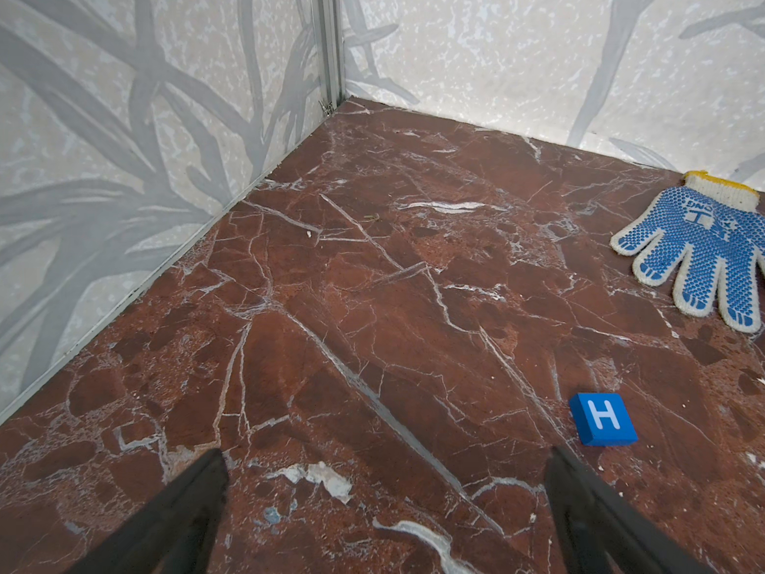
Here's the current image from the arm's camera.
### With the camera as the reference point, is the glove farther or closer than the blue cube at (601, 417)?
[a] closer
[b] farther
[b] farther

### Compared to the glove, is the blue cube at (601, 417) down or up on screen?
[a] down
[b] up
[a] down

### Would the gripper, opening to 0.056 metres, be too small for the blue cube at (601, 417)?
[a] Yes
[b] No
[b] No

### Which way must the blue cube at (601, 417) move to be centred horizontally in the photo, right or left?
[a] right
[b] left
[b] left

